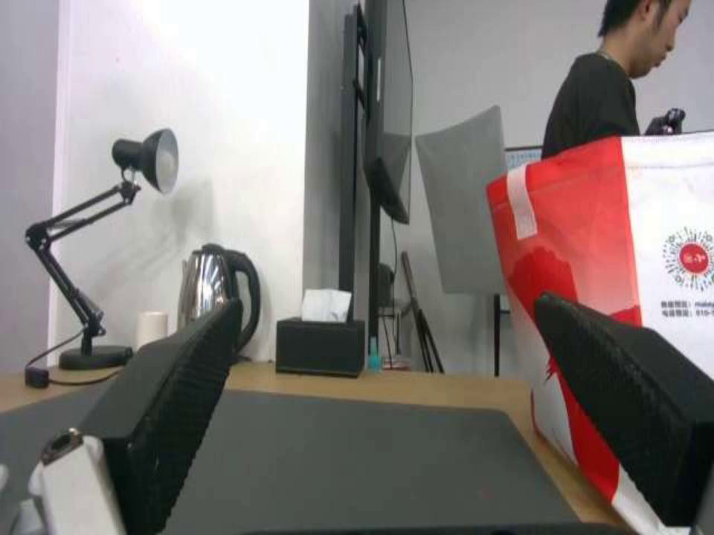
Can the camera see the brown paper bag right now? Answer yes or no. no
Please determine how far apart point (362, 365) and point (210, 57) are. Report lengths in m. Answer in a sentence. The distance of point (362, 365) from point (210, 57) is about 0.798 m.
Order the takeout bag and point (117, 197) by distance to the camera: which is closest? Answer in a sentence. Of the takeout bag and point (117, 197), nearest the camera position is the takeout bag.
